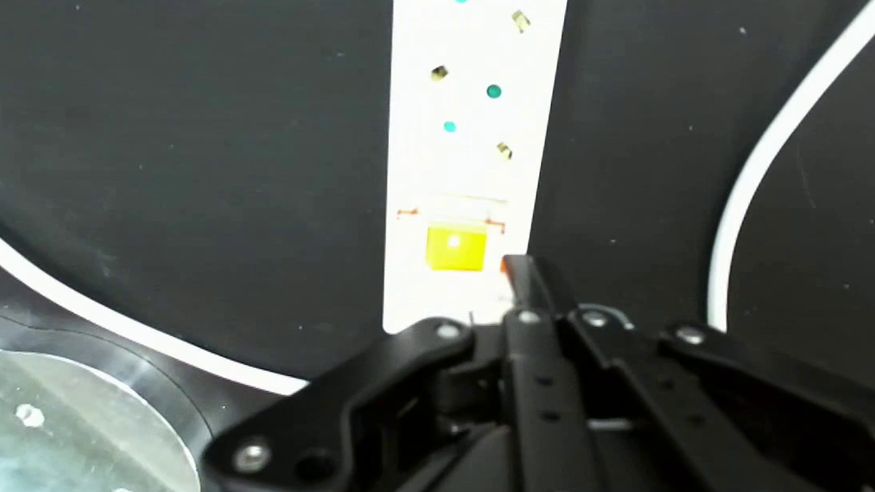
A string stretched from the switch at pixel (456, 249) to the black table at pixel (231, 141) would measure 10.9 cm.
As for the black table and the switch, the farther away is the black table.
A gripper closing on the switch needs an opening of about 2.0 cm.
